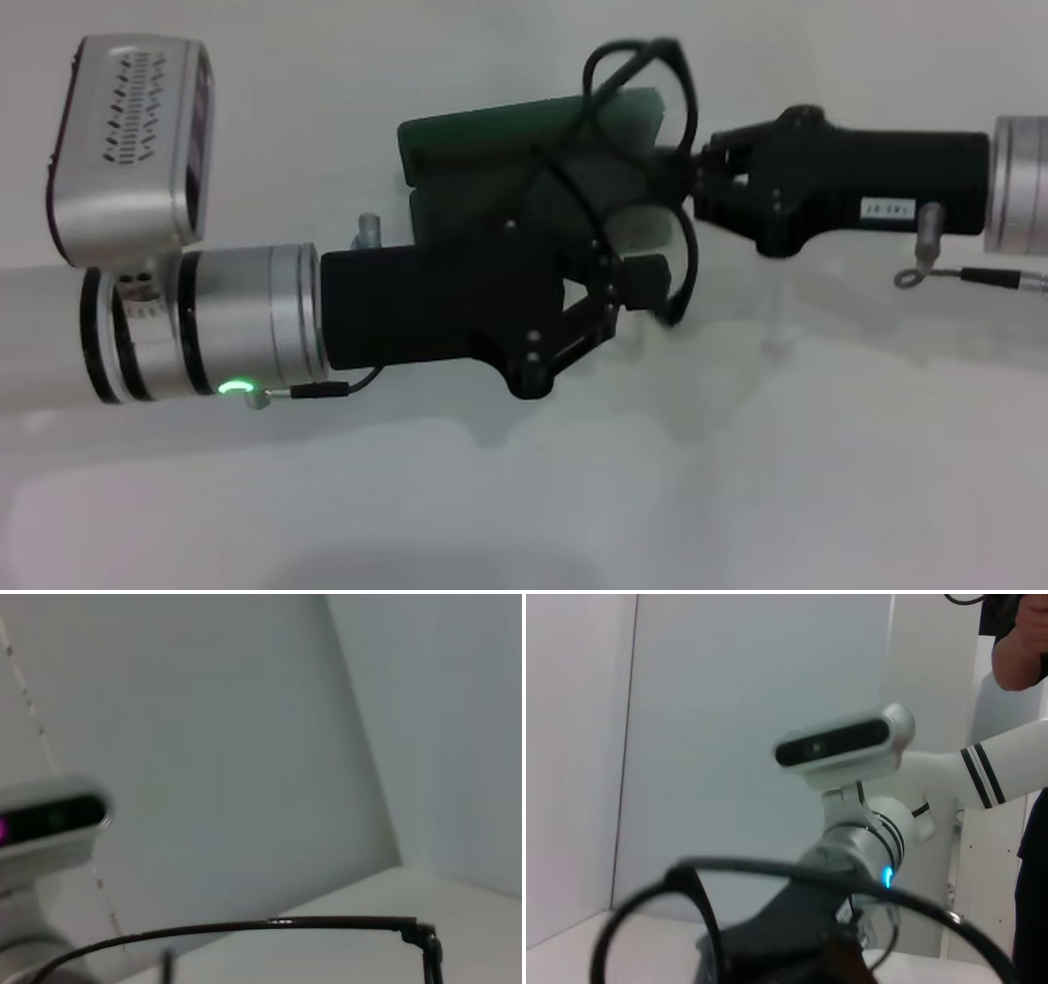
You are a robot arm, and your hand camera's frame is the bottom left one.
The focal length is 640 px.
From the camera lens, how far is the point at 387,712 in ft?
2.486

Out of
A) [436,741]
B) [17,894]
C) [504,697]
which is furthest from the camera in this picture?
[436,741]

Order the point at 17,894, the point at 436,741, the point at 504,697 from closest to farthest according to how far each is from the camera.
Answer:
the point at 17,894
the point at 504,697
the point at 436,741

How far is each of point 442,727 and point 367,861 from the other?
24.8cm

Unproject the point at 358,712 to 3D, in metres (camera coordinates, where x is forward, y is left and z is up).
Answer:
(0.826, -0.125, 0.098)

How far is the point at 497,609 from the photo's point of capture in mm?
540

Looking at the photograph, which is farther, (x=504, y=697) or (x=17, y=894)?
(x=504, y=697)

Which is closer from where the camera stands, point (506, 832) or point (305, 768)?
point (506, 832)

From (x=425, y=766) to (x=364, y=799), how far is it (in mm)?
133

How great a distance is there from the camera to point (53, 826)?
0.265m

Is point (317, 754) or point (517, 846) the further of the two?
point (317, 754)

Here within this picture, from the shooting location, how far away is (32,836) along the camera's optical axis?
0.861 ft

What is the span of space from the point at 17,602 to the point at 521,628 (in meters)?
0.487

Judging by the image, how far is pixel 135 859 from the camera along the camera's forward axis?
0.738 metres

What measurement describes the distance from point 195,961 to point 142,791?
0.210m

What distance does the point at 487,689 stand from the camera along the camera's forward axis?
0.584 meters

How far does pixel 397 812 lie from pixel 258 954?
0.254 m

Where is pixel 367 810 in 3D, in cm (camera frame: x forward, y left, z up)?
(84.3, -14.0, -2.9)

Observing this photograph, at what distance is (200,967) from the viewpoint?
73.6cm

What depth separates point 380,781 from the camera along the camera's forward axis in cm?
83.9

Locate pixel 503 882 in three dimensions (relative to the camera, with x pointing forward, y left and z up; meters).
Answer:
(0.666, -0.251, -0.098)

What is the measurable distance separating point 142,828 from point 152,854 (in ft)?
0.110

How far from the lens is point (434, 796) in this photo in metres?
0.729
